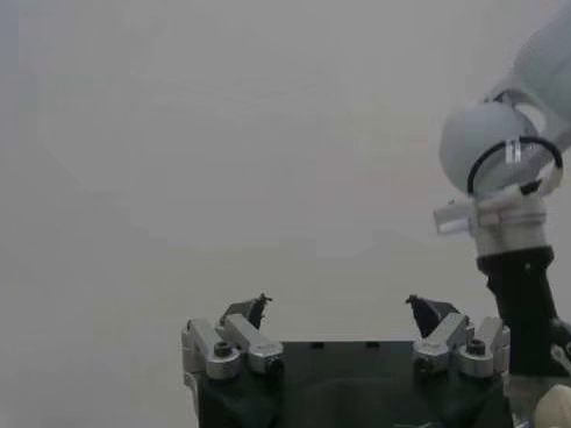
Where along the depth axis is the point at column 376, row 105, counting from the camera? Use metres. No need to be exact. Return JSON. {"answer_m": 0.63}
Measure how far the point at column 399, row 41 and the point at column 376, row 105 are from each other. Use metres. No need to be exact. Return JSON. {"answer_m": 0.11}
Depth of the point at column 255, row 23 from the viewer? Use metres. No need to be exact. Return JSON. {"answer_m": 0.63}
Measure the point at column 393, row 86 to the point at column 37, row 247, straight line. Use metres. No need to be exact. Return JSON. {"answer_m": 0.64}
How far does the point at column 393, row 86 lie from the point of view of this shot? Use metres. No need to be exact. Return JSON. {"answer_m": 0.62}
